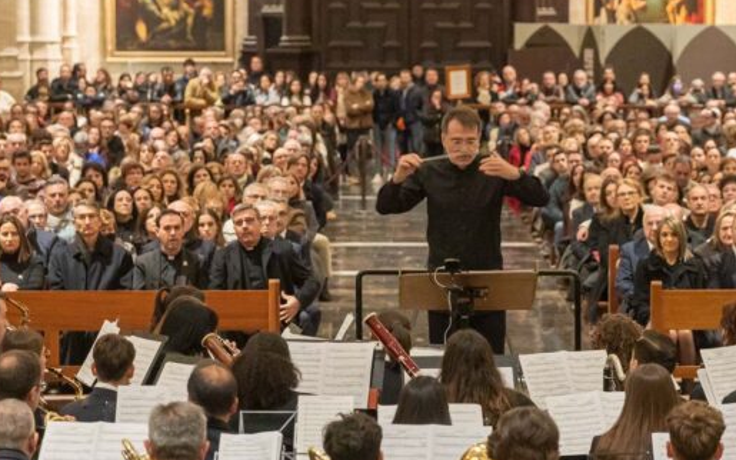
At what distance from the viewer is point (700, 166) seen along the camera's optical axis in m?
19.4

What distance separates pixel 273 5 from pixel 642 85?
8.82 metres

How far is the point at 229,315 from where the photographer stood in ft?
43.7

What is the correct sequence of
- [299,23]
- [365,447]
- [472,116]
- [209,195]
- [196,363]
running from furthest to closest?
[299,23] > [209,195] > [472,116] > [196,363] > [365,447]

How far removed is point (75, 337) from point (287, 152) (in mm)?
6779

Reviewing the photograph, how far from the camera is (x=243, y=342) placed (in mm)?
13596

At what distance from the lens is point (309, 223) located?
62.5 ft

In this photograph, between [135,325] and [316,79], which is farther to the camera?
[316,79]

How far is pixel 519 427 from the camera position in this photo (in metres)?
7.81

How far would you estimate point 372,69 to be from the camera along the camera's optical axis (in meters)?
39.7

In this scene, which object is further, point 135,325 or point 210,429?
point 135,325

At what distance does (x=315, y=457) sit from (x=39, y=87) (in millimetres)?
27131

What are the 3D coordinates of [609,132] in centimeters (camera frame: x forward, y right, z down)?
(2535, 272, -110)

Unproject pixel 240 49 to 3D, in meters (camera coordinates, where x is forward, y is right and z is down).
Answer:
(41.94, -2.34, -3.33)

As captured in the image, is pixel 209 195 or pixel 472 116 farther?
pixel 209 195

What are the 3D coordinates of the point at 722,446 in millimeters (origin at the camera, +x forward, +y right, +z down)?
(8525, 1348, 823)

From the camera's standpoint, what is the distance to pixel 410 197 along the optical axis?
12434mm

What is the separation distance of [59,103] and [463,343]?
2357 centimetres

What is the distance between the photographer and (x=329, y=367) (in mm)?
10633

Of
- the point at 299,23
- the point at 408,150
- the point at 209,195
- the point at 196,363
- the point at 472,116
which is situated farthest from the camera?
the point at 299,23

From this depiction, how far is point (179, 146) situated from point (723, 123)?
6.70 m

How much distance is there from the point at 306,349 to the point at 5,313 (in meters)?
1.60

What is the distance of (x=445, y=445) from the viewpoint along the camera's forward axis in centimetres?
847
